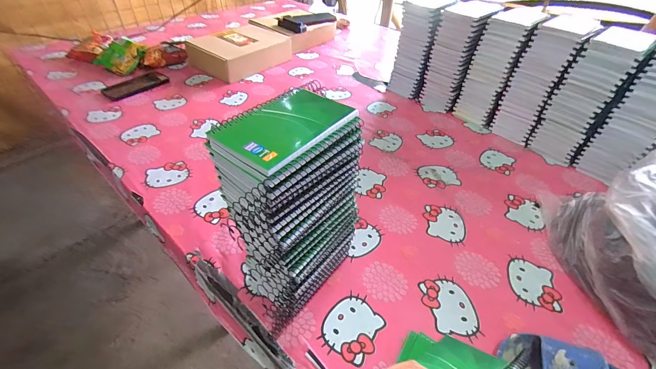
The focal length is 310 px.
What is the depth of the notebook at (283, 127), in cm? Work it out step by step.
Edge pixels: (208, 139), (357, 111)
True size ≈ 15.1 cm
Size in pixels = √((357 − 208)² + (139 − 111)²) = 152 px
Distance = focal length × true size ÷ size in pixels = 310 × 15.1 ÷ 152 = 30.8 cm
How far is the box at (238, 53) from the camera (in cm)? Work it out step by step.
Edge pixels: (189, 64), (290, 39)
True size ≈ 33.8 cm
Size in pixels = √((290 − 189)² + (64 − 39)²) = 104 px
Distance = focal length × true size ÷ size in pixels = 310 × 33.8 ÷ 104 = 100.8 cm
